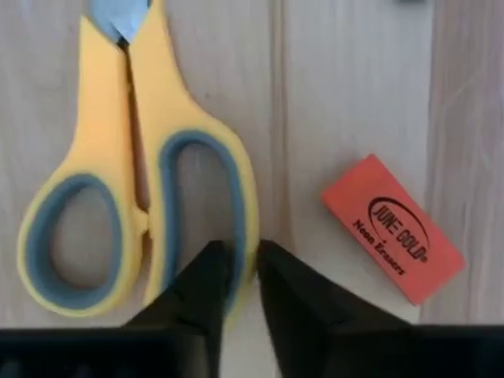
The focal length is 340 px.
Q1. Gust hitting the orange eraser on its centre-facing side: would it move left or right in the photo?
1) left 2) right
A1. 2

Q2. Would the scissors have to shift left in the image to move horizontally toward the orange eraser?
1) no 2) yes
A2. 1

Q3. Would turning the camera left reduce the error in centring the scissors?
1) no 2) yes
A3. 2

